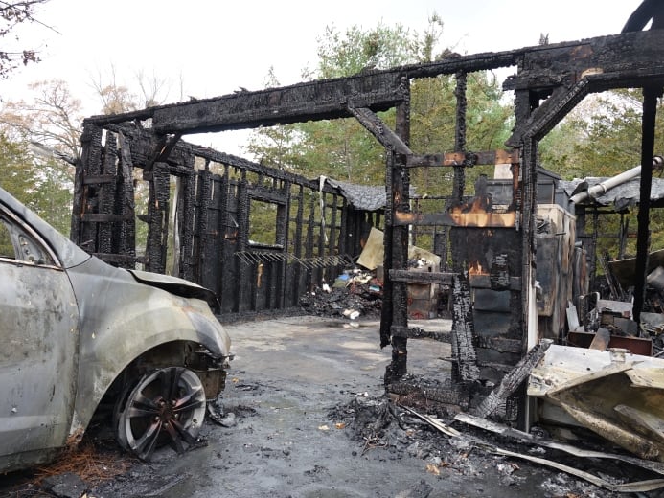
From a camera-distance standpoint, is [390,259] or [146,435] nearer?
[146,435]

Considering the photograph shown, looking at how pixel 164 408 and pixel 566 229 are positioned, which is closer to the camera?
pixel 164 408

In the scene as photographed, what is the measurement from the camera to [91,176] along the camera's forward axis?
7.26 meters

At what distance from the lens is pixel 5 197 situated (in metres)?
2.68

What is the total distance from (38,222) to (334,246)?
13.0m

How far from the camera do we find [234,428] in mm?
4151

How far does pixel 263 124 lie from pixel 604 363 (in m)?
4.54

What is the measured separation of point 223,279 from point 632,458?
913cm

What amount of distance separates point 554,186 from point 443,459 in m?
8.70

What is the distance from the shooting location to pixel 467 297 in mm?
4264

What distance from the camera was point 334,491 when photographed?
120 inches

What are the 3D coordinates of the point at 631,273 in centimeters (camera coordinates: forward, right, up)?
(1091, 723, -59)

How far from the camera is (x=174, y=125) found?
6321 mm

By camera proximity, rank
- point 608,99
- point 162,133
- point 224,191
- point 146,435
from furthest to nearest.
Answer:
point 608,99, point 224,191, point 162,133, point 146,435

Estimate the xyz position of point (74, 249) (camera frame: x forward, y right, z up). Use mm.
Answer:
(2999, -1692, -3)

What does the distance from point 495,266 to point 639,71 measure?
208cm

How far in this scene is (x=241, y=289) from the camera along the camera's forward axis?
1156cm

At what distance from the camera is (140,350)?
3.15m

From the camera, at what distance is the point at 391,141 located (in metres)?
4.80

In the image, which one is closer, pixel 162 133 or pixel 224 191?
pixel 162 133

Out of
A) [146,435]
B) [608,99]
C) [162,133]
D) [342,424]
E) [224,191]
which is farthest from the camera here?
[608,99]

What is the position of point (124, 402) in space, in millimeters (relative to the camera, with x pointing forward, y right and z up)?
(3271, -1490, -1102)

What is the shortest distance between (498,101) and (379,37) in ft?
23.9
